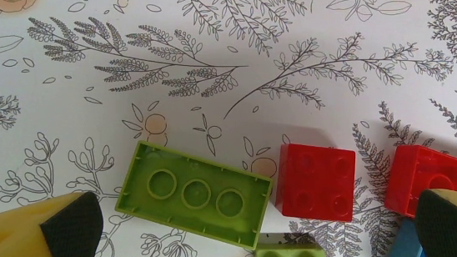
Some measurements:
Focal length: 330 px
Scanning the image like a line of Arabic text, which would you come to first, the red square brick at [317, 180] or the long green brick at [194, 194]? -> the red square brick
Horizontally in the camera view, the space between the red square brick at [317, 180] and the long green brick at [194, 194] lies on which side of the long green brick at [194, 194], left or right? -> right
